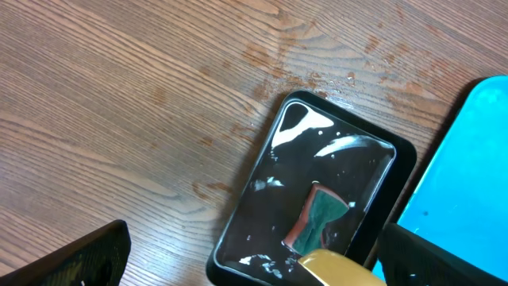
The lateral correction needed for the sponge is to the right.
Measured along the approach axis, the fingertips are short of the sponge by 0.212 m.
